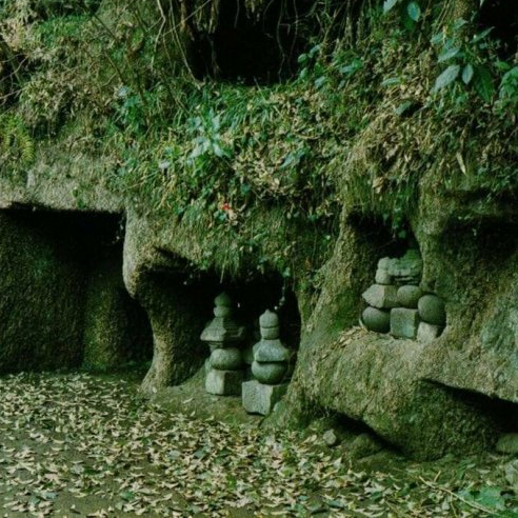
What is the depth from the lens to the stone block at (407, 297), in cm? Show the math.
Edge pixels: (396, 294), (422, 294)
Real span across the view ≈ 16.7 cm
Span in the image = 422 - 396 = 26 px
Focal length ≈ 820 px
Depth = focal length · real span / span in the image = 820 · 16.7 / 26 = 526.7 cm
